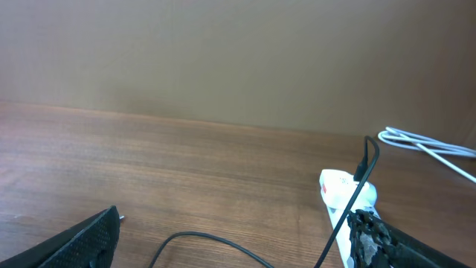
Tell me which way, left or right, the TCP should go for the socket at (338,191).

right

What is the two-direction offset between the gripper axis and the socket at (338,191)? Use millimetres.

right 141; down 140

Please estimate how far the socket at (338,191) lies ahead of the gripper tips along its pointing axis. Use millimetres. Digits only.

197

